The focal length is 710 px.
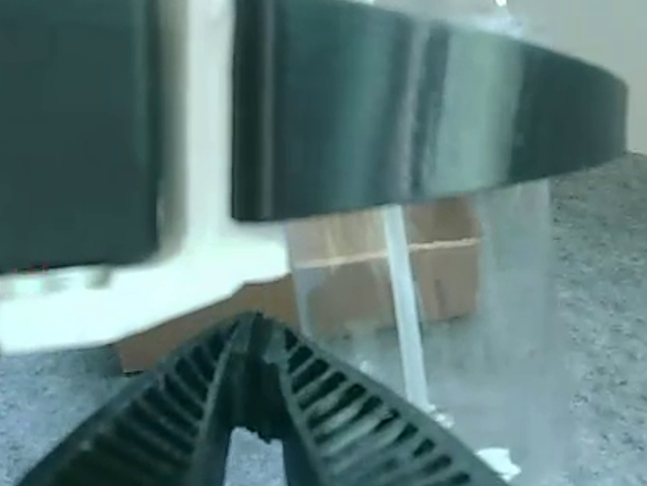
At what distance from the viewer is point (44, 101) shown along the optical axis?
6.0 centimetres

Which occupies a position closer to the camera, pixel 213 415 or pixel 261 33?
pixel 261 33

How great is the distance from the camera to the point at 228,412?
109 millimetres

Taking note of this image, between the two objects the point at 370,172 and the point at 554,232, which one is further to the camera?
the point at 554,232

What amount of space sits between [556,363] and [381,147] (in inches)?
8.81

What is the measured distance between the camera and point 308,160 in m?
0.065

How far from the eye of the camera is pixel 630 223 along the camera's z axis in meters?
0.341

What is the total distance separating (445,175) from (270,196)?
2.1 centimetres

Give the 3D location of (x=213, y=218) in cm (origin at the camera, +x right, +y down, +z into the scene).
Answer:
(-1.0, -0.2, 6.7)

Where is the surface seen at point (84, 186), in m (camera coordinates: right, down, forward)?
(-0.021, -0.005, 0.063)

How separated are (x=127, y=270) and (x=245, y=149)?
16 millimetres

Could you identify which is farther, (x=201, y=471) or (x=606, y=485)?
(x=606, y=485)

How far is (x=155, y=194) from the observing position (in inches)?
2.59

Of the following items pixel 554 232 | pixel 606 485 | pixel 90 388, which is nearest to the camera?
pixel 606 485

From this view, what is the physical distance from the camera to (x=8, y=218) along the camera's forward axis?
6.1cm

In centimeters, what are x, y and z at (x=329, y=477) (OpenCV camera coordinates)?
(0.1, 2.9, 9.0)

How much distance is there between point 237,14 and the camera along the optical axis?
6.3 centimetres

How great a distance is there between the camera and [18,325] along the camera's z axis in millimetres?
63

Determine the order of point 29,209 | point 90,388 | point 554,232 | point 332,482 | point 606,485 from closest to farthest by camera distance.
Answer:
point 29,209 < point 332,482 < point 606,485 < point 90,388 < point 554,232

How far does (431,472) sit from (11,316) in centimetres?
5.4

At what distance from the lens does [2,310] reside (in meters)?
0.062

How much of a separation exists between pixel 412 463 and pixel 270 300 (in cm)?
19.9
